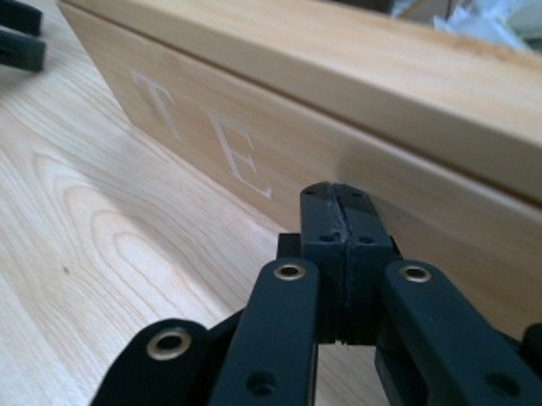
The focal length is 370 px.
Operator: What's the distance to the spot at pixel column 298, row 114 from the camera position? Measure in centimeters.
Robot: That's 9.5 centimeters.
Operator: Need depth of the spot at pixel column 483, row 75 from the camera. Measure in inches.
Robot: Close to 2.5 inches.
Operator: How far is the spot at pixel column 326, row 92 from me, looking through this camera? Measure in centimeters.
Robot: 8.2 centimeters from the camera.
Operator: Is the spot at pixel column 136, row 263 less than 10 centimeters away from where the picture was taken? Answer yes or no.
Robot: No.
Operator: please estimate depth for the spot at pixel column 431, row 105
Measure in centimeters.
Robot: 6.3 centimeters, roughly.
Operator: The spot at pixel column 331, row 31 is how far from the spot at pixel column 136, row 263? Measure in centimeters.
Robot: Roughly 12.9 centimeters in a straight line.
